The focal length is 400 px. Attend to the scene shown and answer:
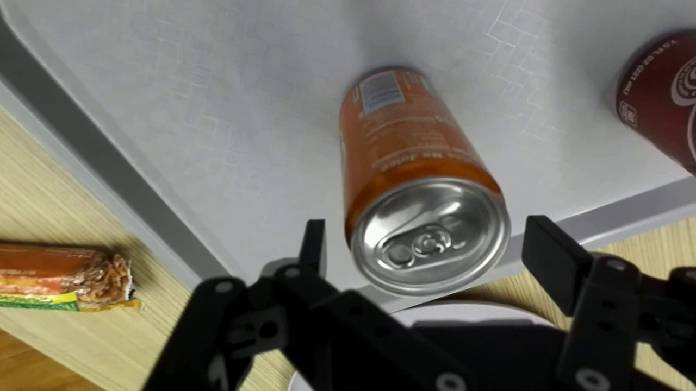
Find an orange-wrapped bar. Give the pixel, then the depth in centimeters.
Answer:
[60, 277], 24.7 centimeters

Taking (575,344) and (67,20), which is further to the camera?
(67,20)

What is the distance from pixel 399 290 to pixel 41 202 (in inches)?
9.01

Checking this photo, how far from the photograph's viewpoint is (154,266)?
280 mm

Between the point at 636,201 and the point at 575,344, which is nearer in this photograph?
the point at 575,344

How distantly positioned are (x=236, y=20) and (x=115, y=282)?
0.189 metres

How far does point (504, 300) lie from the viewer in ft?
1.053

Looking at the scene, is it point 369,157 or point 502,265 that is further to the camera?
point 502,265

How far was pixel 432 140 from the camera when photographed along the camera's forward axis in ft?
0.467

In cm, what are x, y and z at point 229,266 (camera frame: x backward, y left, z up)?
(-28.1, 8.5, -4.9)

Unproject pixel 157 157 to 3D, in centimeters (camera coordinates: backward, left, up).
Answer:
(-22.8, 11.0, 2.3)

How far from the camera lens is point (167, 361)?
0.280 feet

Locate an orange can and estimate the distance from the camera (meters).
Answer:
[410, 135], 0.146 meters

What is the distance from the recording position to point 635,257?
30.1 cm

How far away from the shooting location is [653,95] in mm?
192

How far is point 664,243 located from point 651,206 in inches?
2.34

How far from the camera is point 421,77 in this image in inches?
7.89

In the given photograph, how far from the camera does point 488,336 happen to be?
0.309ft

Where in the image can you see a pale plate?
[472, 311]

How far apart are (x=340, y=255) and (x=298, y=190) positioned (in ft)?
0.202
